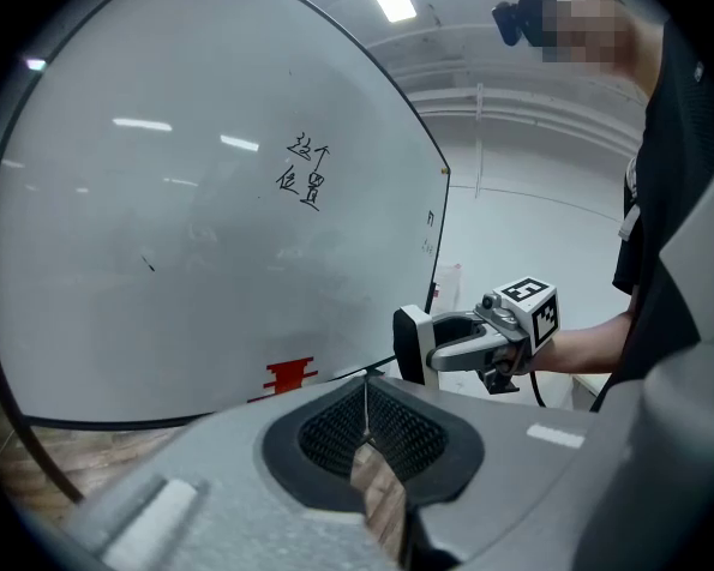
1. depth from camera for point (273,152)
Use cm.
24.9
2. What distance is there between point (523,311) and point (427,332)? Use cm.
12.1
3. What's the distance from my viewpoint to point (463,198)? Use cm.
154.1
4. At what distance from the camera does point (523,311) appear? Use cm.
16.1
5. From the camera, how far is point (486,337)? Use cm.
18.1
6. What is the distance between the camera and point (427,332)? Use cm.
18.2
